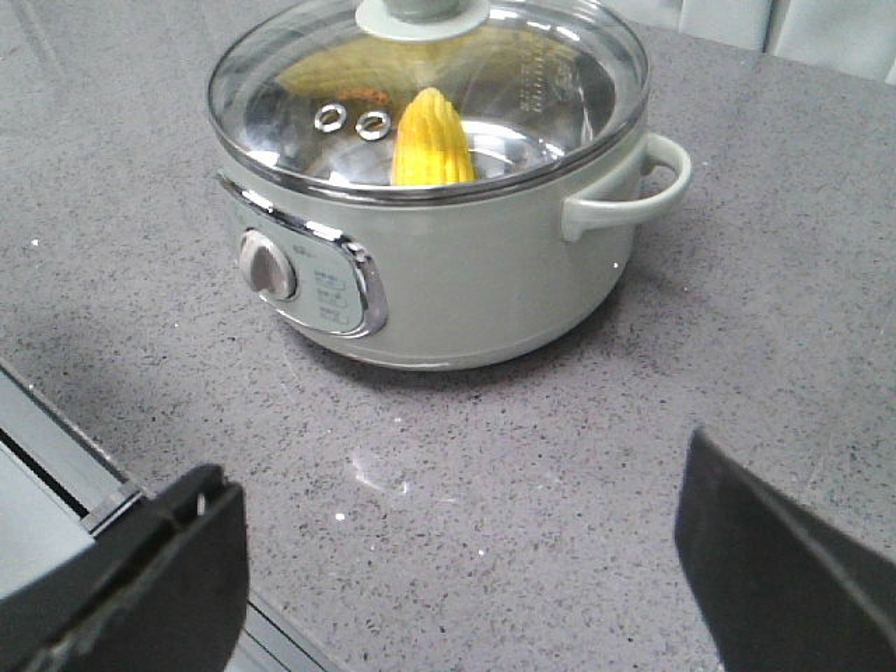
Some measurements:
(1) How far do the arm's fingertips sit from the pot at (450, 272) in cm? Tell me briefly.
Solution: Roughly 21.8 centimetres.
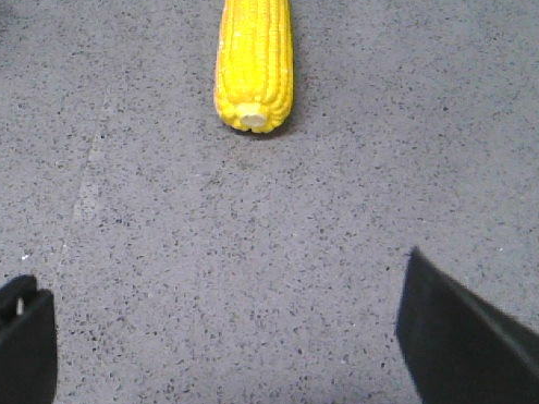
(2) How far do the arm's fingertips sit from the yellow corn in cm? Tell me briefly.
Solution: Roughly 23.0 centimetres.
